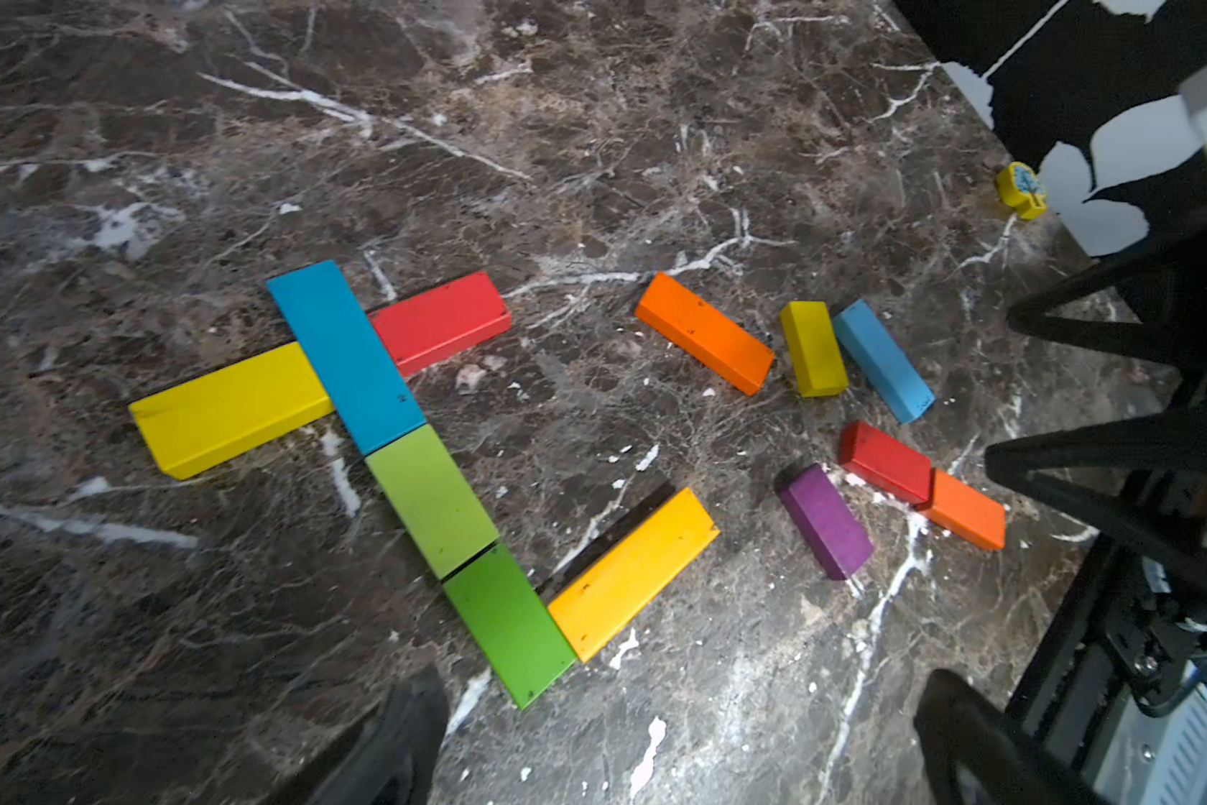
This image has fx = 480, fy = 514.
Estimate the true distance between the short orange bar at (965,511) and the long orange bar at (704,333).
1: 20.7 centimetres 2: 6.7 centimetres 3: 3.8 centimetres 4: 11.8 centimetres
1: 20.7 centimetres
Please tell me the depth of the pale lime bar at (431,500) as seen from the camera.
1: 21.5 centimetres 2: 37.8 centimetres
1: 21.5 centimetres
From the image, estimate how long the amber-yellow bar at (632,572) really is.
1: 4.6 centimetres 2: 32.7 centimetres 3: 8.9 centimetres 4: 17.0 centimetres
3: 8.9 centimetres
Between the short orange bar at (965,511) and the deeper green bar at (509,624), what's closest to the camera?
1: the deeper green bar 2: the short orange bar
1: the deeper green bar
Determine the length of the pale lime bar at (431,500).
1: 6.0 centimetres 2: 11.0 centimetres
1: 6.0 centimetres
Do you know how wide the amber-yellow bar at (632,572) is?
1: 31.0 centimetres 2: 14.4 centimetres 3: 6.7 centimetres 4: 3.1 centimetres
4: 3.1 centimetres
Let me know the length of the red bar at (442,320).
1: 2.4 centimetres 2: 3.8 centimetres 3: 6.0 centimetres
3: 6.0 centimetres
